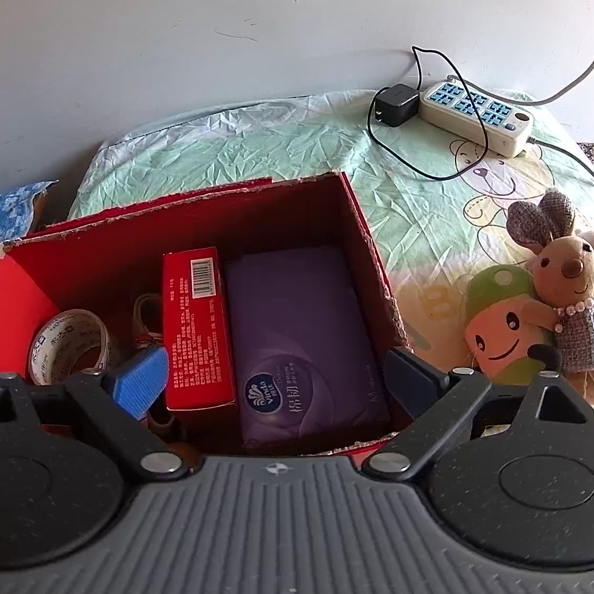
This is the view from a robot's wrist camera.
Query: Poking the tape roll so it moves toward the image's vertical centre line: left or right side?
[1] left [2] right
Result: [1] left
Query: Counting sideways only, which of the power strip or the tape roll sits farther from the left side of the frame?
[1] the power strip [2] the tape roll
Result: [1] the power strip
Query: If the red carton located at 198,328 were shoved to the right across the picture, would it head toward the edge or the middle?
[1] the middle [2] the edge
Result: [1] the middle
